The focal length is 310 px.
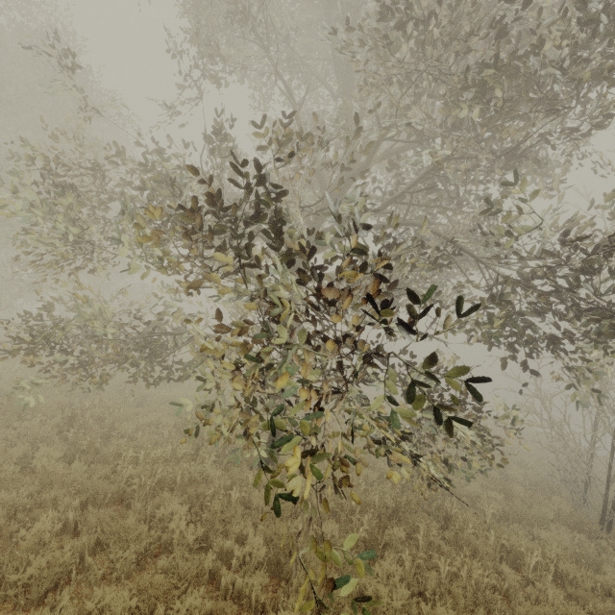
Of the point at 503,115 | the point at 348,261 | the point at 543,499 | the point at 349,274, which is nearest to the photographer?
the point at 348,261

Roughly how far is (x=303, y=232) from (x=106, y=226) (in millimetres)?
5242

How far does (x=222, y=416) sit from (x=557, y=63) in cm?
666

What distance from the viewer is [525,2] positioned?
12.5 ft

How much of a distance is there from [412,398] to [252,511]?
17.2 ft

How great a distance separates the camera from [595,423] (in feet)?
36.6

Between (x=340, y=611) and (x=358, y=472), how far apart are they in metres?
3.44

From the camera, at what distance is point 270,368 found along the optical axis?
311 cm

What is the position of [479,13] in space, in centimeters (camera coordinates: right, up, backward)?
(260, 443, -464)

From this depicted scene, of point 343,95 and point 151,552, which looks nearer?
point 151,552

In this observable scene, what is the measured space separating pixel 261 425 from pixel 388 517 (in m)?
6.13

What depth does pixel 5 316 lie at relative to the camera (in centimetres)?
2311

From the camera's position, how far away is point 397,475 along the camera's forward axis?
2.63 meters

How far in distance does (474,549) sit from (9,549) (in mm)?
7812

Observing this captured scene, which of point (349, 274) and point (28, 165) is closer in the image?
point (349, 274)

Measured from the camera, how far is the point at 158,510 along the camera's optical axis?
204 inches

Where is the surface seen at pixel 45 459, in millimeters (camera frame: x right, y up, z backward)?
(-4887, -2842, -5738)

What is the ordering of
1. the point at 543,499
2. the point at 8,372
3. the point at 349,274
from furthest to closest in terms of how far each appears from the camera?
the point at 8,372, the point at 543,499, the point at 349,274

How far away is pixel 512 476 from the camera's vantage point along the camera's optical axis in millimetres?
12172

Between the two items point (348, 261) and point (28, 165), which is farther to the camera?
point (28, 165)

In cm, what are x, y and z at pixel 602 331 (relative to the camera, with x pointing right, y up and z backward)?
(464, -37, -482)

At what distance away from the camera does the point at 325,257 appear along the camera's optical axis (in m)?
3.75

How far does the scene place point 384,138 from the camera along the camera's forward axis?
718cm
